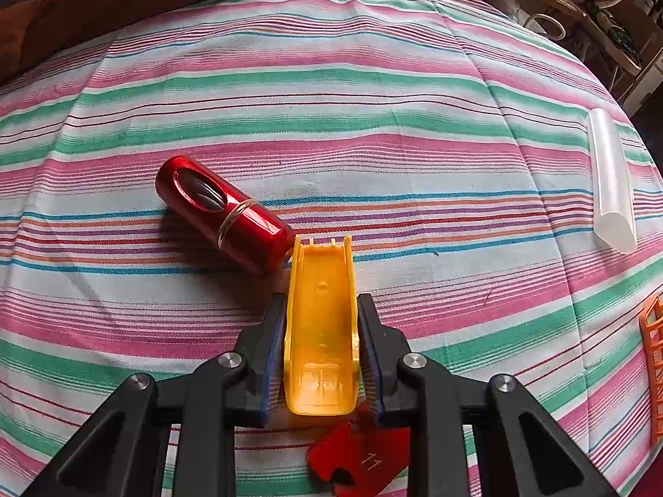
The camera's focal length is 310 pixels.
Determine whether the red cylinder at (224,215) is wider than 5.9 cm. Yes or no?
no
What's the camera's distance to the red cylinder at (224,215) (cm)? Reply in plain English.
Estimated at 12 cm.
